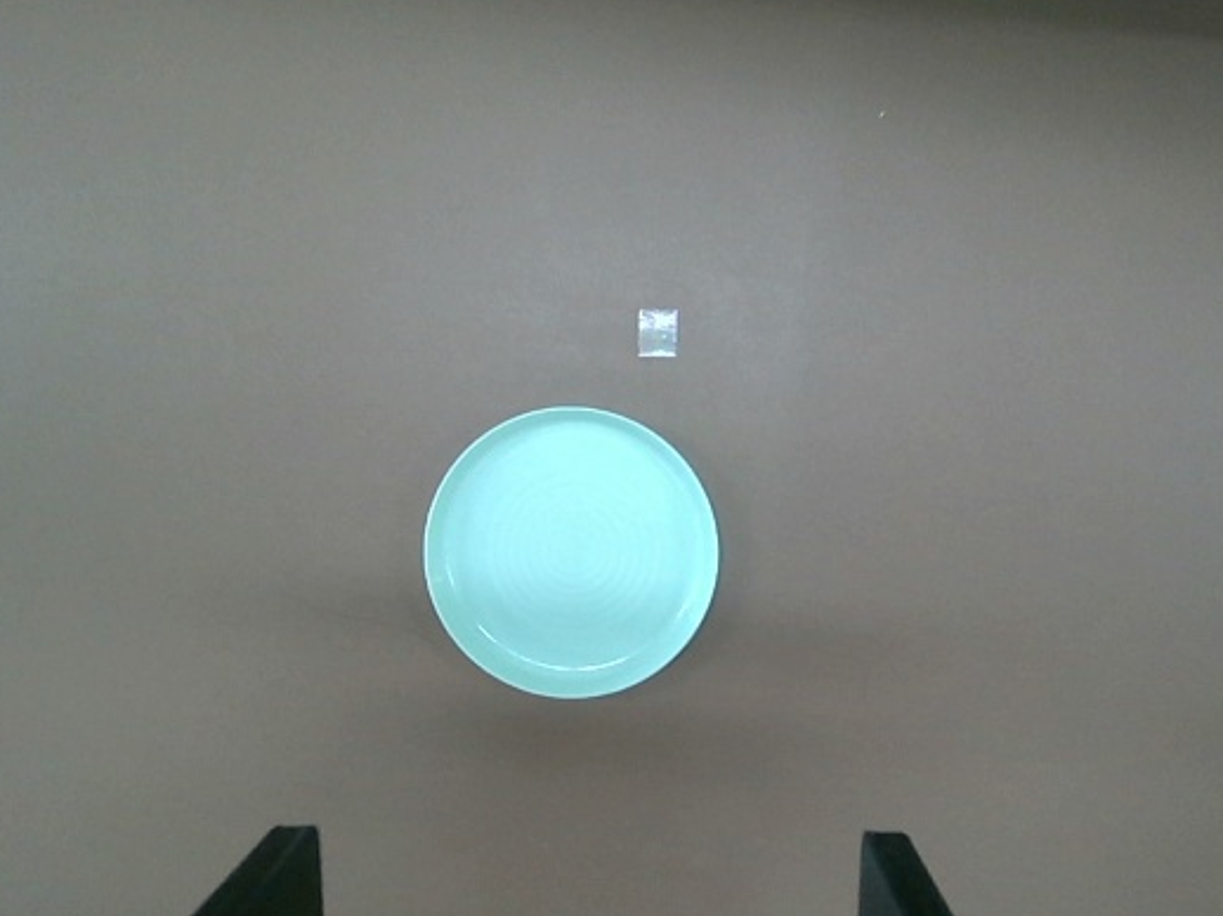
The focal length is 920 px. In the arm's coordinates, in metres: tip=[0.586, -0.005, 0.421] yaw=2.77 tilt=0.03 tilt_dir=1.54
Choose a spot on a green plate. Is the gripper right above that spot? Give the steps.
Green plate: pixel (567, 532)
Spot straight below the gripper: (631, 529)
Offset right in the image ≈ -0.041 m
Offset up in the image ≈ -0.001 m
Image right, in the arm's axes = (cos(yaw), sin(yaw)) = (cos(2.77), sin(2.77)) = (-0.932, 0.363)
Image up, in the arm's axes = (-sin(yaw), cos(yaw)) = (-0.363, -0.932)
Move = offset right * image right + offset up * image up = -0.041 * (-0.932, 0.363) + (-0.001) * (-0.363, -0.932) = (0.039, -0.014) m
Target = tip + move = (0.586, -0.005) + (0.039, -0.014) = (0.625, -0.019) m
Length of the move = sqrt(0.039^2 + (-0.014)^2) = 0.041 m
Lined up (within 0.02 m)? 0.041 >= 0.02, so no
